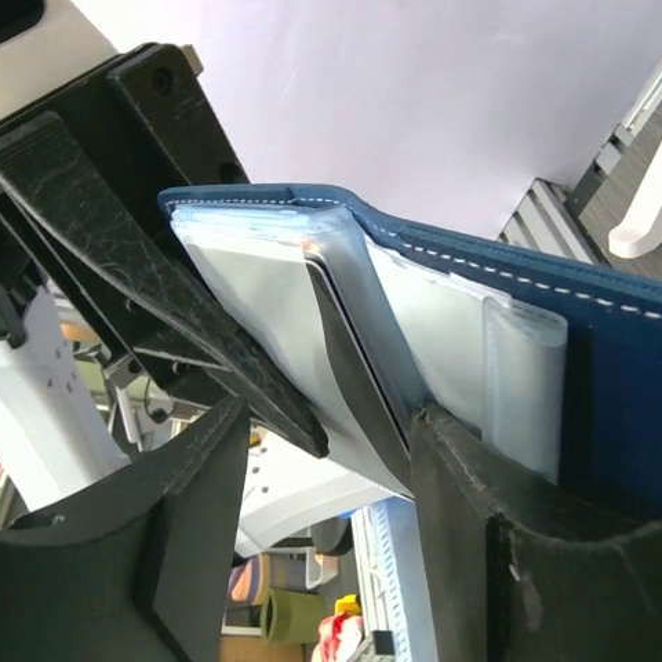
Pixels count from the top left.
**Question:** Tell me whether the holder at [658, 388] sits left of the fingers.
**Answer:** no

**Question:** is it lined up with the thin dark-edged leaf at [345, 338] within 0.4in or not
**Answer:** no

